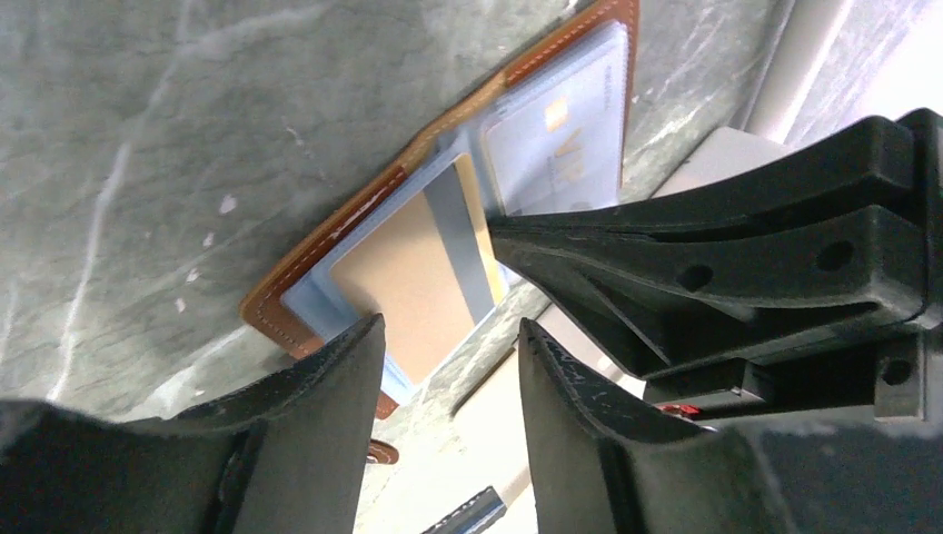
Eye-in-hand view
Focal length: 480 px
<question>Tell me if the brown leather wallet at pixel [264, 312] is further right than the fingers.
A) Yes
B) No</question>
<answer>B)</answer>
